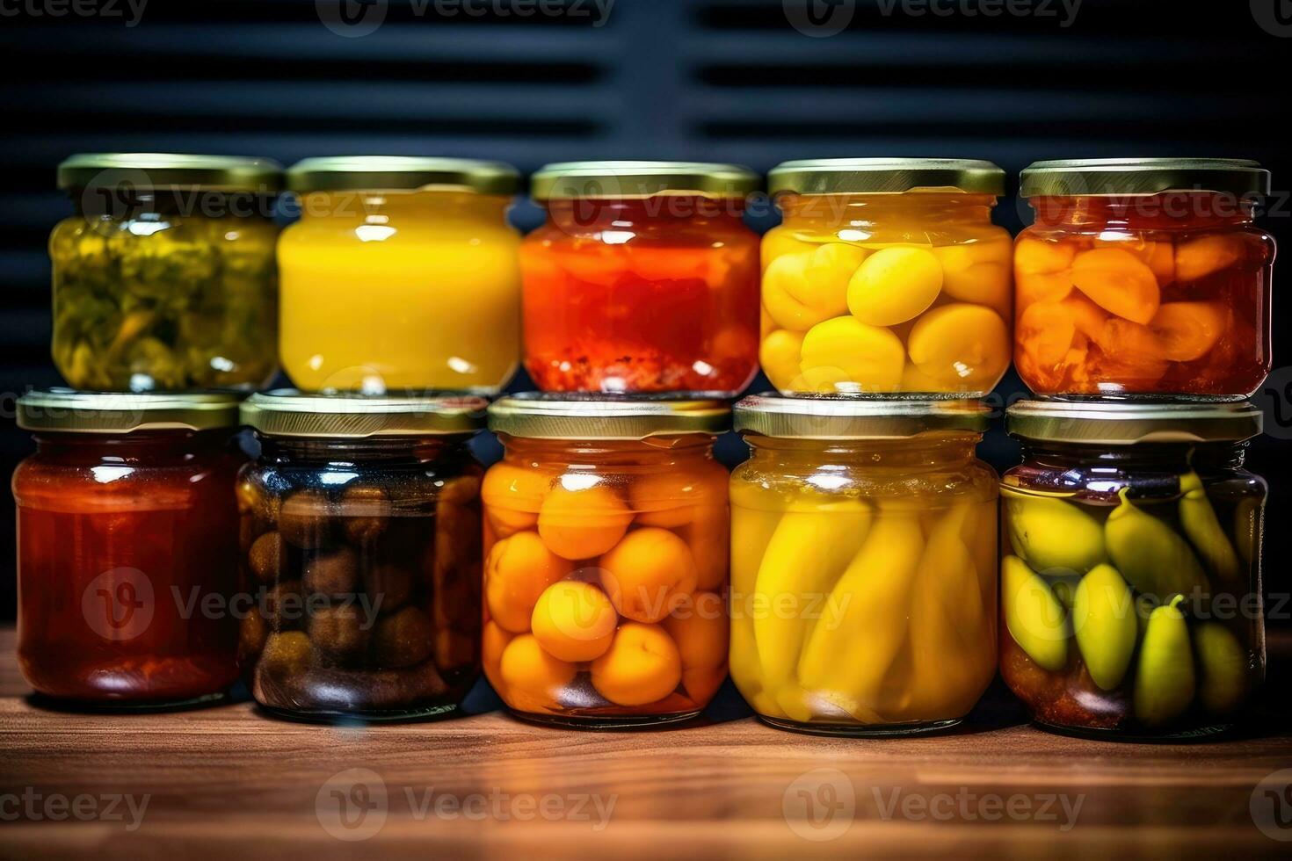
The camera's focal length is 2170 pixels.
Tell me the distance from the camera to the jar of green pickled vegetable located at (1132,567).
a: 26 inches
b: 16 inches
a
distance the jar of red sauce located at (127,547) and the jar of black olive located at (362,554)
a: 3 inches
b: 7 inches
a
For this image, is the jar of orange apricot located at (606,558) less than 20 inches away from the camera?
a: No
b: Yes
a
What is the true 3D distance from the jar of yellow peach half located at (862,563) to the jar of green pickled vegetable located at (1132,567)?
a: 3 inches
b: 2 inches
a
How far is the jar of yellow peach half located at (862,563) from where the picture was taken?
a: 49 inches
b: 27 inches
b
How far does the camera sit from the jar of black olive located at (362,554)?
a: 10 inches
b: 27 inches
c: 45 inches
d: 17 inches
b
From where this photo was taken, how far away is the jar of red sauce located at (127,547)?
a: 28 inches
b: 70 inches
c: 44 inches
a
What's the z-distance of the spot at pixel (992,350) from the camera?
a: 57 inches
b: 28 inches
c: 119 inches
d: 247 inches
b
